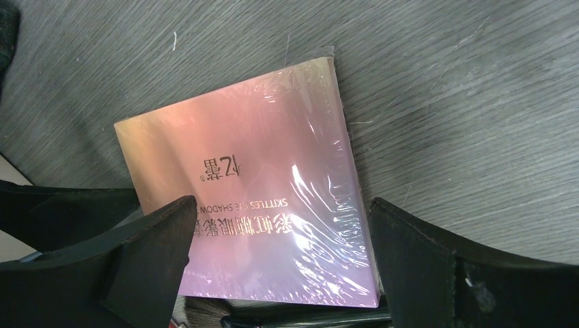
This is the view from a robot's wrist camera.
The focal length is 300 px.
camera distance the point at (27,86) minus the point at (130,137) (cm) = 5.1
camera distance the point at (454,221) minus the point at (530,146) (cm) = 2.2
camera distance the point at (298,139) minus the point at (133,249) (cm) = 7.6
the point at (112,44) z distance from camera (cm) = 21.8
